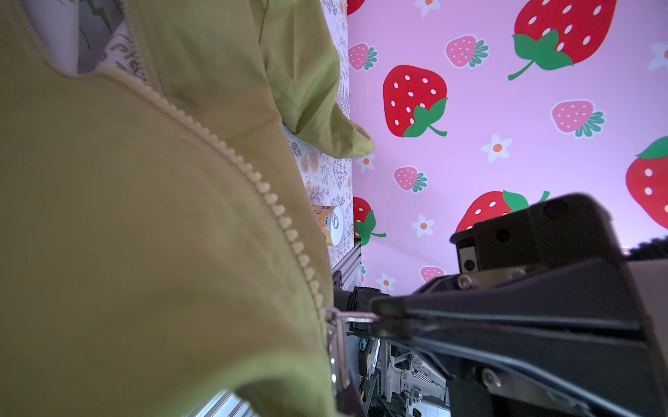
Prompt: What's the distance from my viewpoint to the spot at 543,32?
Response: About 0.500 m.

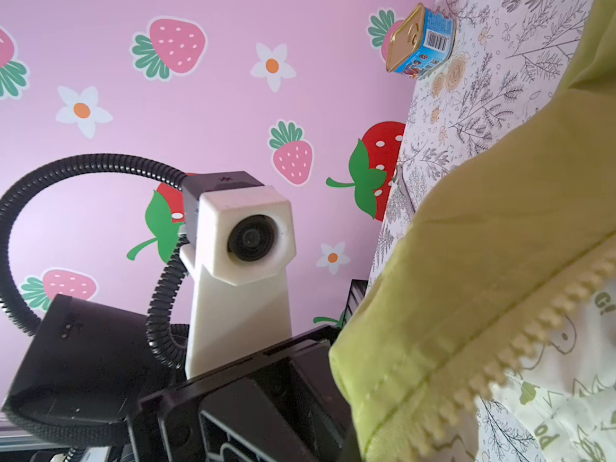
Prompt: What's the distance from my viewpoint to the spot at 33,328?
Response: About 0.168 m.

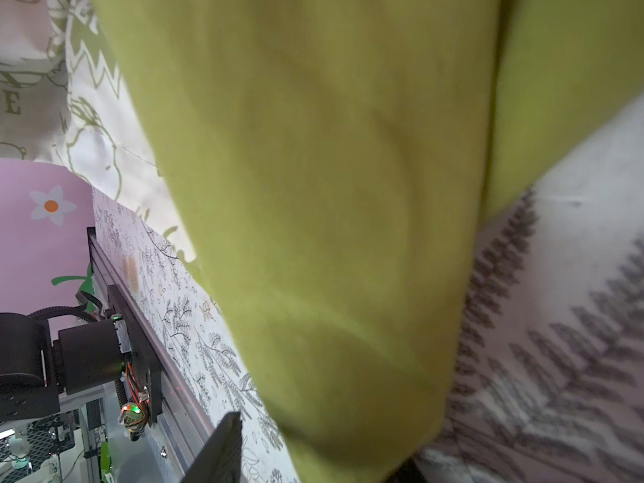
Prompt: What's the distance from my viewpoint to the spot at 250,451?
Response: About 0.161 m.

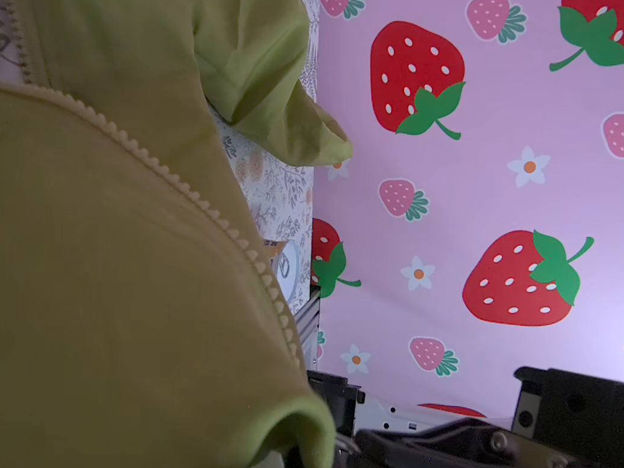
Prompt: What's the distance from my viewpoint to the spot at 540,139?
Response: About 0.646 m.

